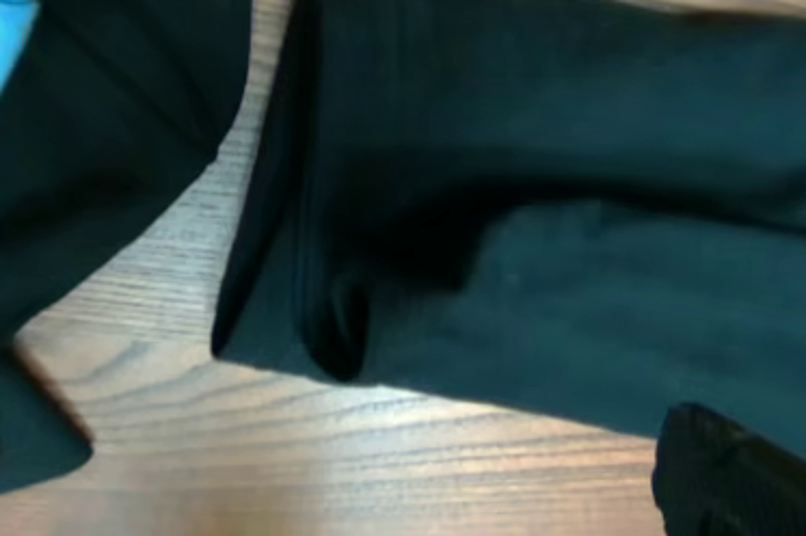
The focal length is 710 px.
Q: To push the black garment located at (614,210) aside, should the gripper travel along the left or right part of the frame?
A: right
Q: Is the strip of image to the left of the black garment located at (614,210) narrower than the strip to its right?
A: no
